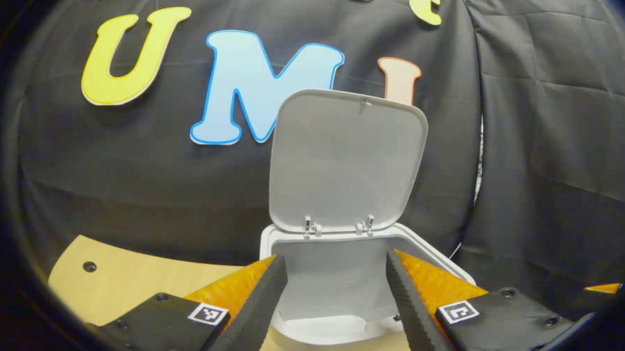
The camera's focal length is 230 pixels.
| point x=212, y=199 z-depth (centimeters) | 52.5 |
| d(point x=212, y=199, point x=301, y=21) (centimeters) | 57.7 |
| point x=301, y=21 rearward offset from point x=355, y=106 (centimeters) | 22.4 |
| the lid at x=347, y=159 depth (centimeters) | 26.3 |
| point x=205, y=205 or point x=367, y=305 farther away | point x=205, y=205 |
| point x=318, y=56 depth estimate (centimeters) | 49.8 |
| true distance the lid at x=347, y=159 to point x=205, y=205 (centimeters) | 42.5 |
| point x=472, y=270 depth value (centimeters) | 64.2 |
